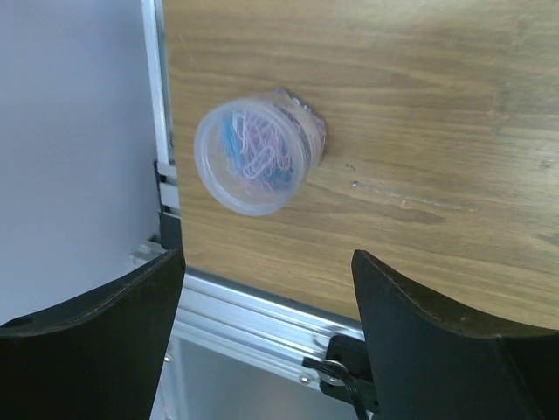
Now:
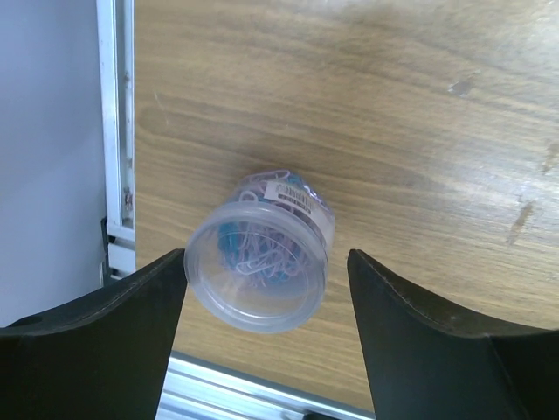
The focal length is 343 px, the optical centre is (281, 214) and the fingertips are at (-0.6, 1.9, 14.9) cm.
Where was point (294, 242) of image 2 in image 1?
[280, 136]
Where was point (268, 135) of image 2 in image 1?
[267, 57]
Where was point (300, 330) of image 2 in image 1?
[314, 245]
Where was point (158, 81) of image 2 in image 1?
[182, 25]
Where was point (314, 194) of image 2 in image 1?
[306, 105]
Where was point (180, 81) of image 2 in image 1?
[198, 22]
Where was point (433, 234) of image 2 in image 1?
[420, 132]
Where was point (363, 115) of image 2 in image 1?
[344, 25]
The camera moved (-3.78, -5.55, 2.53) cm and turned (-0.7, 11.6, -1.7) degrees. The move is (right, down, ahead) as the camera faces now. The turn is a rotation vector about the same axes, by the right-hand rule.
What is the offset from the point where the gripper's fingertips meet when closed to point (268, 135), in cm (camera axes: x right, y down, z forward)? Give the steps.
Same point in image 1: (267, 57)
Lens distortion: small
Corrected for the turn = (267, 57) rotated by (0.7, -11.6, 1.7) degrees = (201, 46)
Shift in y = 46 - 135 = -89 px
Pixels from centre = 46 - 214 = -168 px
Depth = (focal length · move down - pixels from centre · move ahead) / shift = (343 · (-5.55) - (-168) · 2.53) / (-89) = (-1903.65 - (-425.04)) / (-89) = -1478.61 / (-89) = 16.6 cm
Right of the camera = (x - centre x) · depth / focal length = (268 - 281) · 16.6 / 343 = -0.6 cm
Down from the camera = (y - centre y) · depth / focal length = (135 - 214) · 16.6 / 343 = -3.8 cm
From the fingertips = (right, down, depth) - fingertips = (-0.6, -3.8, 16.6) - (-0.6, 1.9, 14.9) = (0.0, -5.7, 1.7) cm
Between the fingers? no
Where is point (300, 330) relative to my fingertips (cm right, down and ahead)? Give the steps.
Same point in image 1: (314, 245)
Lens distortion: small
Corrected for the turn = (314, 245) rotated by (0.7, -11.6, 1.7) degrees = (243, 241)
Shift in y = 241 - 330 = -89 px
Pixels from centre = 241 - 214 = 27 px
Depth = (focal length · move down - pixels from centre · move ahead) / shift = (343 · (-5.55) - 27 · 2.53) / (-89) = (-1903.65 - 68.31) / (-89) = -1971.96 / (-89) = 22.2 cm
Right of the camera = (x - centre x) · depth / focal length = (300 - 281) · 22.2 / 343 = 1.2 cm
Down from the camera = (y - centre y) · depth / focal length = (330 - 214) · 22.2 / 343 = 7.5 cm
From the fingertips = (right, down, depth) - fingertips = (1.2, 7.5, 22.2) - (-0.6, 1.9, 14.9) = (1.8, 5.6, 7.3) cm
Between the fingers? no
